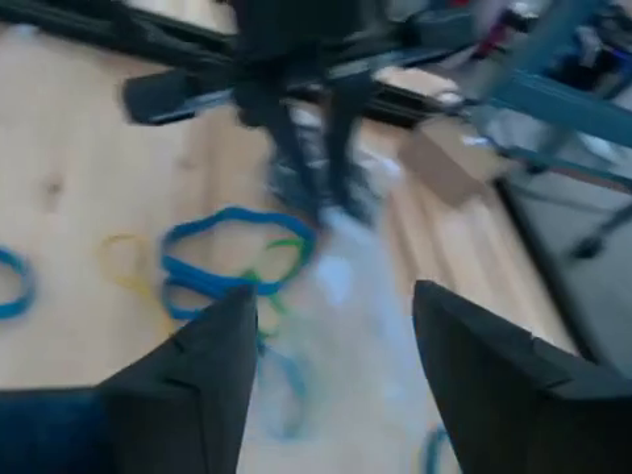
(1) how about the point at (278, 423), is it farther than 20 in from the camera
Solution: no
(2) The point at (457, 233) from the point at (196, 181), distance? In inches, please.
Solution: 12.6 in
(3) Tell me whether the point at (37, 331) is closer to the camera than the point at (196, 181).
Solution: yes
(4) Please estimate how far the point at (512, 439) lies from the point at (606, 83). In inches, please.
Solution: 116.9 in
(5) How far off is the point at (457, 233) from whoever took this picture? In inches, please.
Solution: 21.0 in
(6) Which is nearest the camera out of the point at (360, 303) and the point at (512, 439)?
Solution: the point at (512, 439)
